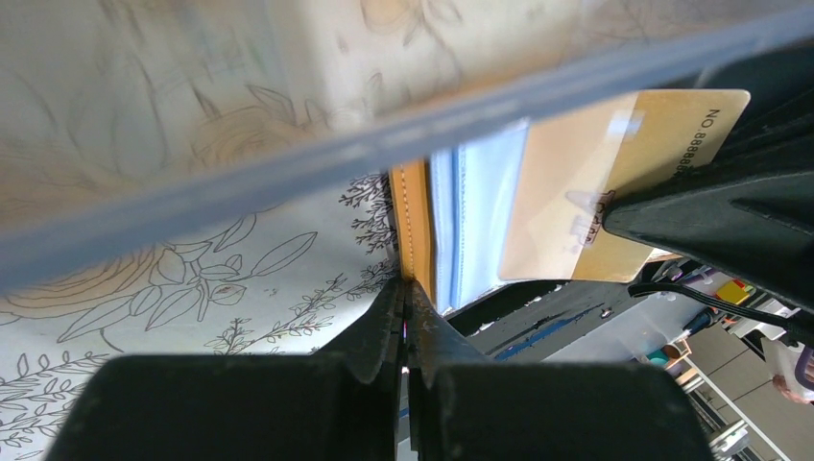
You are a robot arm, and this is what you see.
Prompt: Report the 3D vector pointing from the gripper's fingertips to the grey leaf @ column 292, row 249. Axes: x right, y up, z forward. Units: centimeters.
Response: (-2.9, 1.5, -3.8)

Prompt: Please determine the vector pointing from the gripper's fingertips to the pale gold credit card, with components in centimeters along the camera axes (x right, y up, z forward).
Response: (6.4, 4.5, -2.4)

